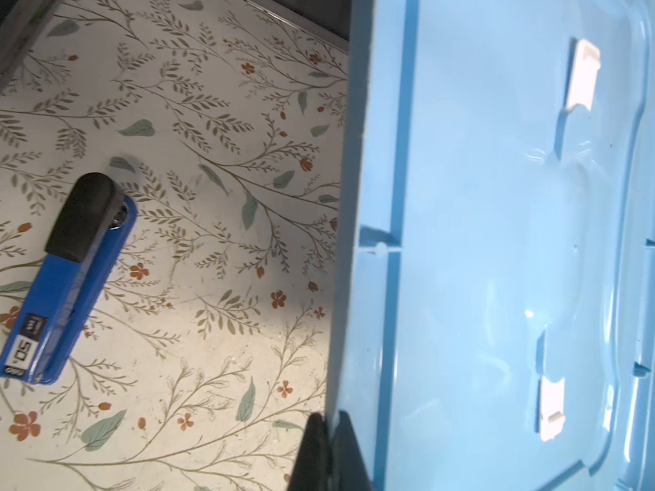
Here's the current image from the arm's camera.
the dark blue stapler at [97, 214] physical width: 0.048 m
lens-to-blue lid at [514, 212] distance: 0.126 m
